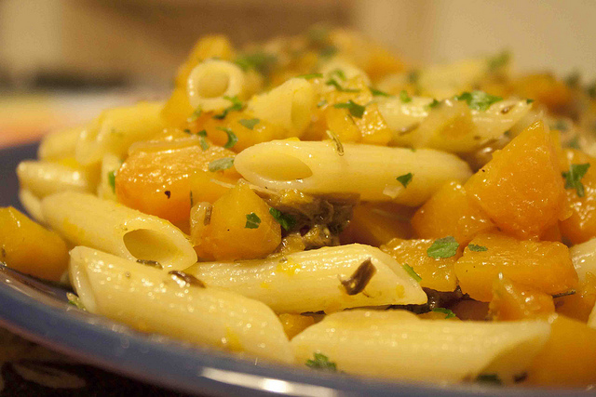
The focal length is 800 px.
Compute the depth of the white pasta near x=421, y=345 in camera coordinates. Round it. approximately 15 centimetres
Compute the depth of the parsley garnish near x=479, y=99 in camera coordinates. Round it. approximately 19 centimetres
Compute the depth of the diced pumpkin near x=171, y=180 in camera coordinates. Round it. approximately 18 centimetres
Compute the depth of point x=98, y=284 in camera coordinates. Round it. approximately 15 centimetres
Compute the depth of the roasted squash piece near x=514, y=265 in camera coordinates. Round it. approximately 16 centimetres
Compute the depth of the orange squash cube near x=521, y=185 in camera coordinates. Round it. approximately 17 centimetres
